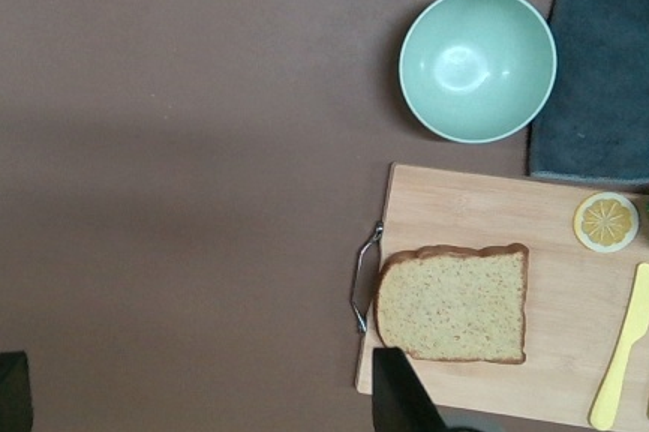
Sideways adjustment for the plain brown bread slice at (450, 302)? In millimetres, please. Answer in JSON. Count right as positive.

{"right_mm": 212}

If we only count the gripper's forward direction, how far is the plain brown bread slice at (450, 302) from the fingertips? In millimetres, please. Answer in JSON.

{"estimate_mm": 369}

